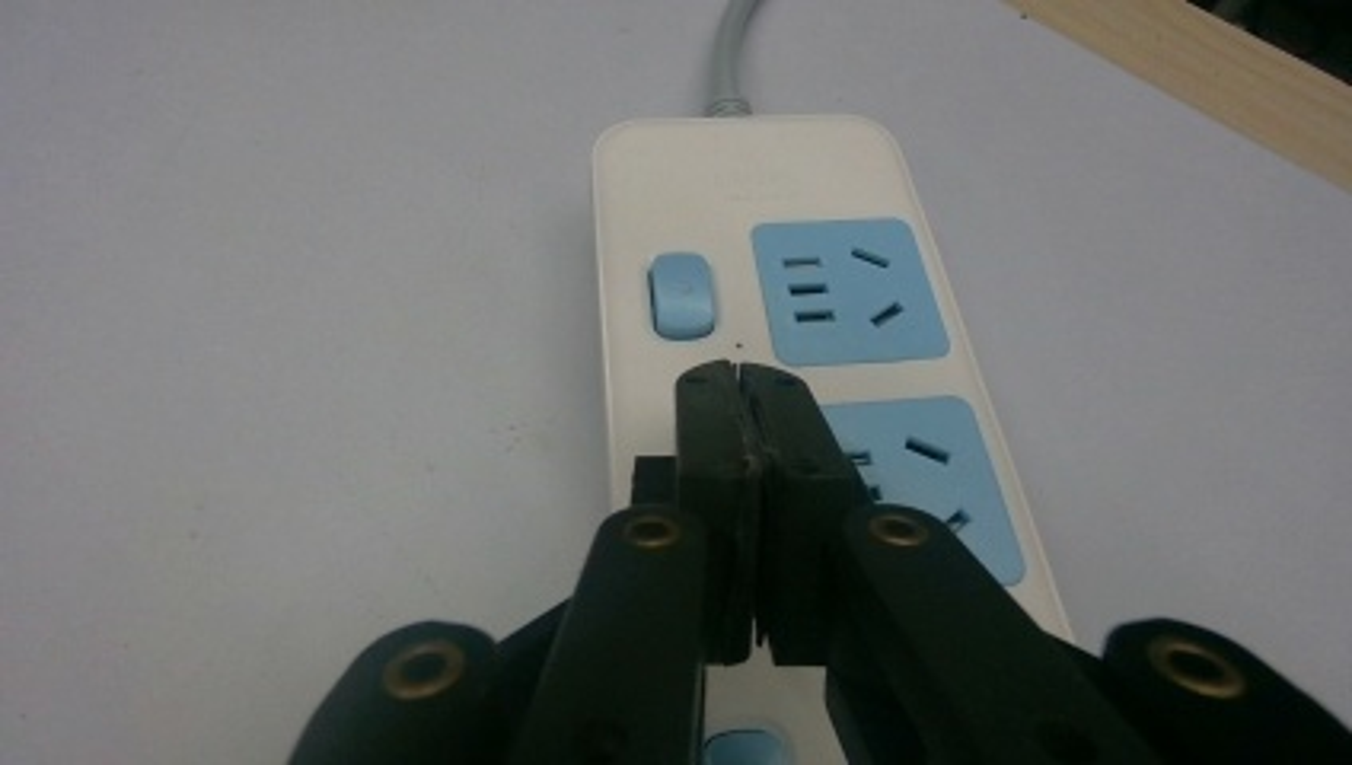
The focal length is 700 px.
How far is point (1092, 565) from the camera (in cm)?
14.2
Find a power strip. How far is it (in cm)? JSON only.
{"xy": [766, 256], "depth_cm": 13.8}
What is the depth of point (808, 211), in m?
0.144
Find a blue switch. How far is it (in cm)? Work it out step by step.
Pixel: (677, 275)
Opposite edges: (650, 299), (711, 293)
Size in pixels = √((711 - 650)² + (299 - 293)²) = 61 px
Real size ≈ 1.1 cm
Distance from the camera = focal length · real size / size in pixels = 700 · 1.1 / 61 = 12.6 cm
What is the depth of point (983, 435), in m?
0.122
